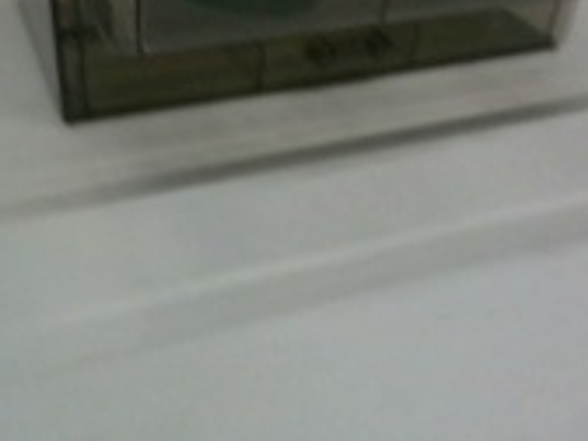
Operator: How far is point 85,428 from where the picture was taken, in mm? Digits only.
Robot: 185
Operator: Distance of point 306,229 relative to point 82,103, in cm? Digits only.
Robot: 10.3
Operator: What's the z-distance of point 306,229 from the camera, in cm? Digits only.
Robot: 25.5
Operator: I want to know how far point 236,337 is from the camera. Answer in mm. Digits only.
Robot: 214
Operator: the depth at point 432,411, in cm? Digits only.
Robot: 20.2
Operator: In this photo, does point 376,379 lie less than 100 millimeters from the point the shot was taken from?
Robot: No.
